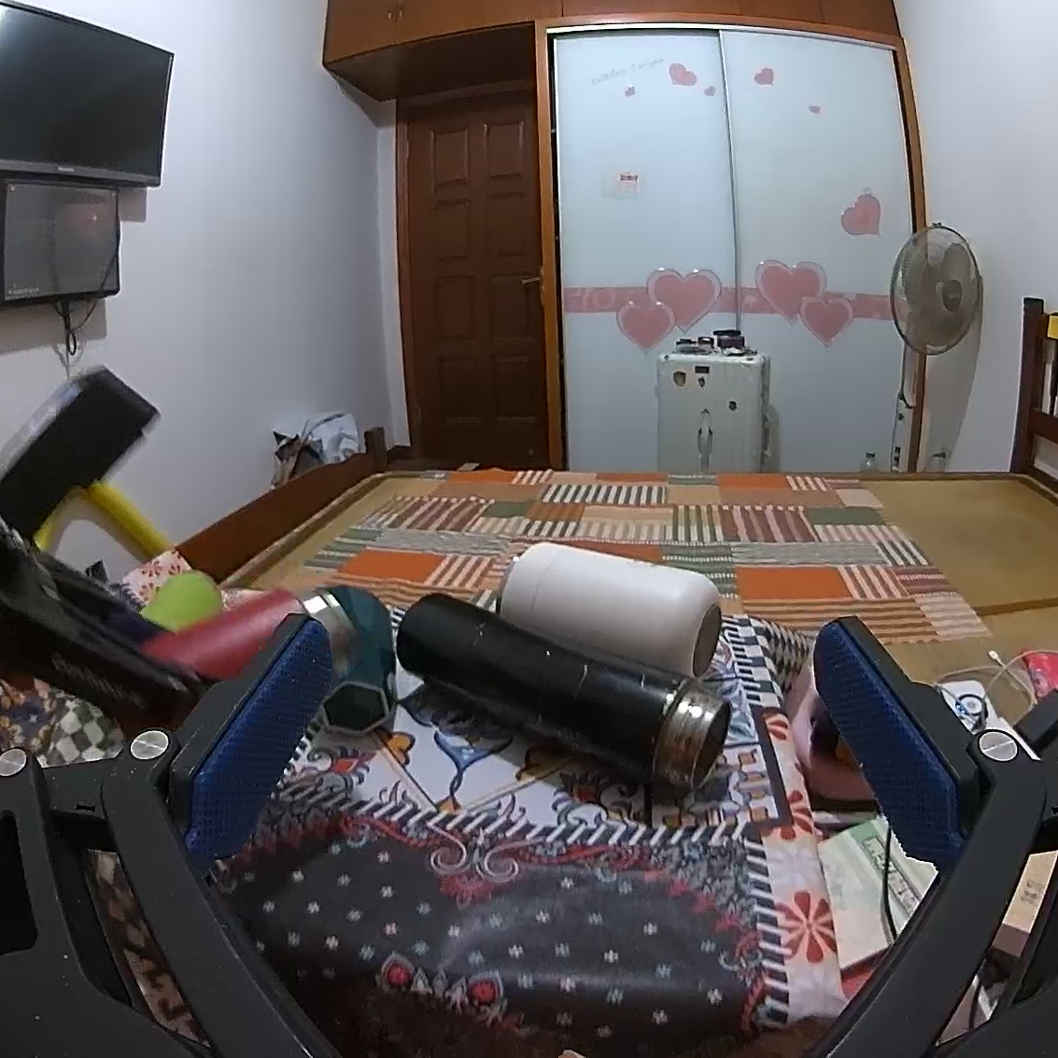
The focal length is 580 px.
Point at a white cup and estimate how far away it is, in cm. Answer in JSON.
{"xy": [613, 605], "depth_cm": 33.2}
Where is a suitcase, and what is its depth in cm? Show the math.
Position in the image: (712, 413)
Edges: (658, 413), (765, 413)
Span in the image = 765 - 658 = 107 px
Physical span ≈ 35.1 cm
Distance from the camera = focal length × physical span / span in the image = 580 × 35.1 / 107 = 190.3 cm
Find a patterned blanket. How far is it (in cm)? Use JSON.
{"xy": [493, 881], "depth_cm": 20.7}
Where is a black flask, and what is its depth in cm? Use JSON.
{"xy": [568, 698], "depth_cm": 27.6}
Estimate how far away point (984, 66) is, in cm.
113.8
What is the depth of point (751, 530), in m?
1.077
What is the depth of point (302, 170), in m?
1.980
